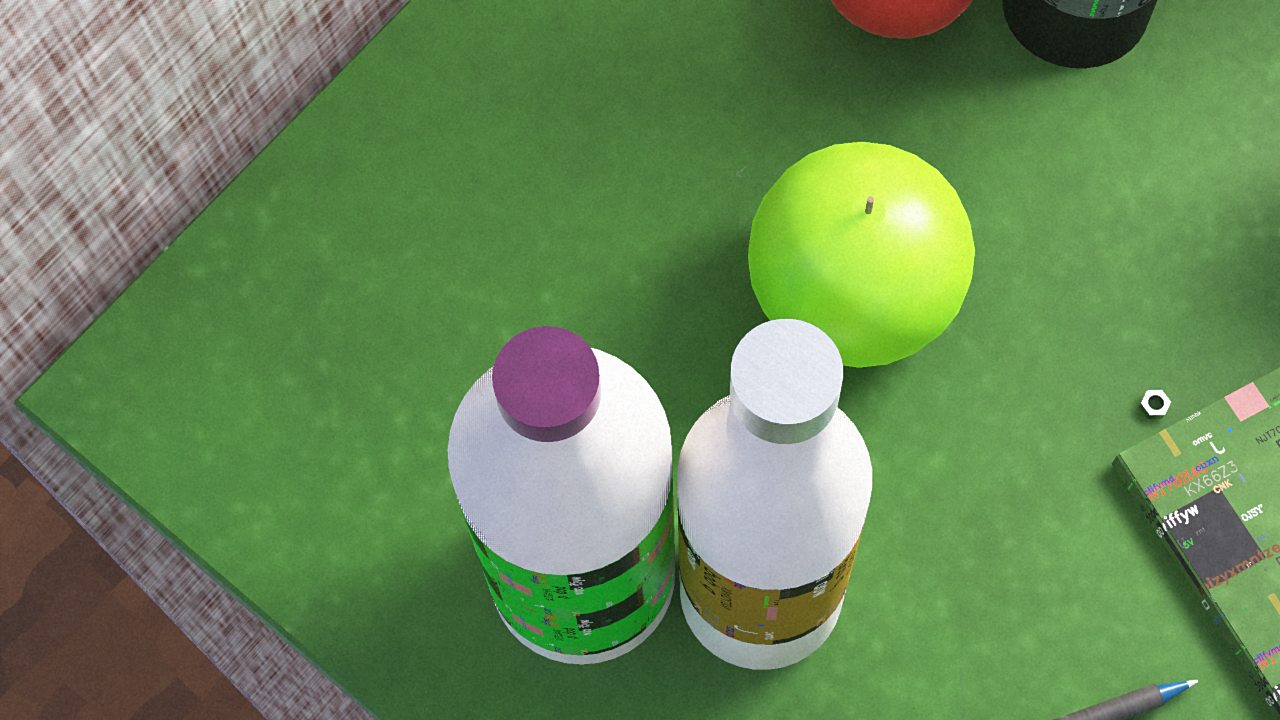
[request] Find the depth of the bottle seen at (771,501). Answer in a sentence.
[reply] The depth is 61.9 cm.
[request] Determine whether the nut seen at (1158,397) is located at a distance greater than 32 cm from the camera. (Y/N)
[reply] Y
[request] Estimate how far the bottle seen at (771,501) lies from the nut seen at (1158,397) in the physical scene. Tell me briefly.
[reply] Around 24.5 cm.
[request] Give me the depth of the point at (550,112). Tell me briefly.
[reply] Roughly 85.7 cm from the viewpoint.
[request] From this vantage point, how far off is the point at (475,13)? Tell me briefly.
[reply] Close to 87.4 cm.
[request] Of the point at (855,268) and the point at (519,438), which one is farther from the camera? Answer in a sentence.
[reply] The point at (855,268) is further.
[request] Depth reading at the point at (749,640)? Answer in a sentence.
[reply] Its depth is about 73.4 cm.
